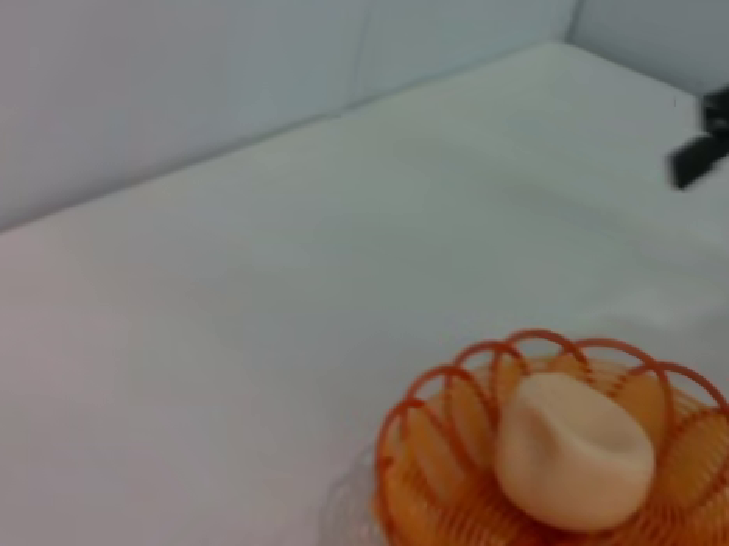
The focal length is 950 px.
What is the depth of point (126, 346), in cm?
40.7
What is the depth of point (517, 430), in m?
0.343
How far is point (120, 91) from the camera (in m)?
0.488
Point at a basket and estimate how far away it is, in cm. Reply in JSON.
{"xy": [422, 436], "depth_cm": 34.1}
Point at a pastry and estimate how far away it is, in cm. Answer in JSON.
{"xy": [574, 448], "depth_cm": 33.1}
